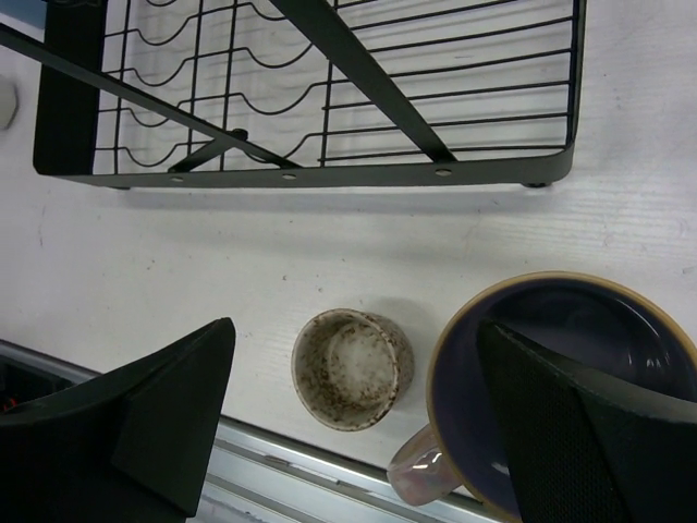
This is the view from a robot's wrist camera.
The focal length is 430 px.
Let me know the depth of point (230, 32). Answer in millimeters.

Roughly 353 millimeters.

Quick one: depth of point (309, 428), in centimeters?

Close to 30.4 centimeters.

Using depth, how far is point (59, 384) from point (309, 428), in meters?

approx 0.284 meters

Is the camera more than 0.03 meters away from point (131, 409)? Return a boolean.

true

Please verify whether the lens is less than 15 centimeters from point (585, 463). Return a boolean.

true

